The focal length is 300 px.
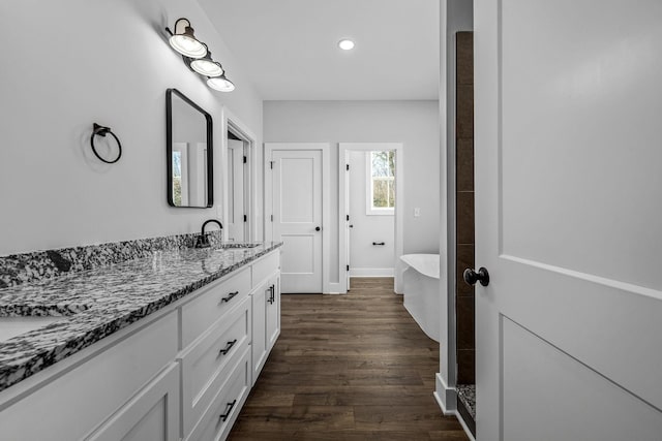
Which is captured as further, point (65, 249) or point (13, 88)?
point (65, 249)

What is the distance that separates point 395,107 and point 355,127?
2.07 ft

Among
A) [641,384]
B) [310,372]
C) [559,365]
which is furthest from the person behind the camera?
[310,372]

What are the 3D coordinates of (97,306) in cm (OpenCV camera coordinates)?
(-55, 20, 72)

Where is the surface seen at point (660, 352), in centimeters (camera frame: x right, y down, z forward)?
(53, 21, 48)

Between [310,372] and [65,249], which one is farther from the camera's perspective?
[310,372]

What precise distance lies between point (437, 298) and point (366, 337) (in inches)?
28.4

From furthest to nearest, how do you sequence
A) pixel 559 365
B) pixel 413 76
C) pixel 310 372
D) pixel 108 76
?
pixel 413 76 > pixel 310 372 > pixel 108 76 > pixel 559 365

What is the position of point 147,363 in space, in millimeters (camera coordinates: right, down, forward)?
(-463, 360, 762)

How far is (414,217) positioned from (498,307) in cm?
341

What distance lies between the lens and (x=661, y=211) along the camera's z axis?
0.49 meters

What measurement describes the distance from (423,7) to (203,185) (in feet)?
7.17

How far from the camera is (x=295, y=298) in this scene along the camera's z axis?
397cm

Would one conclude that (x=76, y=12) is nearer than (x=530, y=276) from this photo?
No

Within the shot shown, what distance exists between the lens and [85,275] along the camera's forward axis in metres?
1.12

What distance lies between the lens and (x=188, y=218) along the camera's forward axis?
6.96 ft

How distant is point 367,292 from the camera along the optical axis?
4285mm

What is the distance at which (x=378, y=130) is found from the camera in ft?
14.0

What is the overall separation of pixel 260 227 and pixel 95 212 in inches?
111

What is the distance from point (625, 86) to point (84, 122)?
169cm

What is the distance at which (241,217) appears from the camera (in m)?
3.68

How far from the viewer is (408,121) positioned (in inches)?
168

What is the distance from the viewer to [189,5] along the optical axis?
215 centimetres
